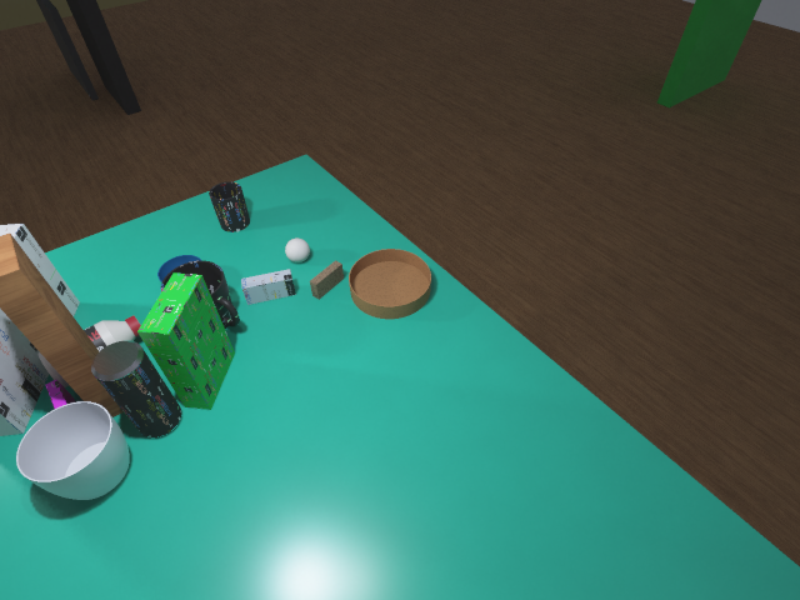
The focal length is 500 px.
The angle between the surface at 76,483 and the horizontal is 88°.
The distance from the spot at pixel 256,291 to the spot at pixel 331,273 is 0.12m.
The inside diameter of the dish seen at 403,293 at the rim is 0.12m.
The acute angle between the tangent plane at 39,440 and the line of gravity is 2°.
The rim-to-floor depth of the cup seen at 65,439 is 0.07m.
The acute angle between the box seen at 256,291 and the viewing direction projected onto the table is 74°.
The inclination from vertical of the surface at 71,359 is 0°.
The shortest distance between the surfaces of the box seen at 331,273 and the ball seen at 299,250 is 0.06m.
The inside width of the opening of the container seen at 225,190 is 0.05m.
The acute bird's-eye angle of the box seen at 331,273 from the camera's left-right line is 52°.
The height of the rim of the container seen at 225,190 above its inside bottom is 0.06m.
